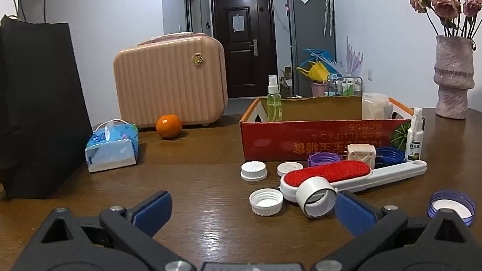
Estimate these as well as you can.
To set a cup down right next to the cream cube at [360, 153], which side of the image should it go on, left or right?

Right.

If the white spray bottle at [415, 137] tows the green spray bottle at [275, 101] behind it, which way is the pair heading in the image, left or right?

Right.

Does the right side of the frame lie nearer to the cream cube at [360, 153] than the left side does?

Yes.

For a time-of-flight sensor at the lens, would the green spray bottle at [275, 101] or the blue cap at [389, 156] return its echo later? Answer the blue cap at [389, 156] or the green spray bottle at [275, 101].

The green spray bottle.

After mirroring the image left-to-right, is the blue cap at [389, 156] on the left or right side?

Left.

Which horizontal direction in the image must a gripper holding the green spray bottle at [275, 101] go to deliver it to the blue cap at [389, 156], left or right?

Right.

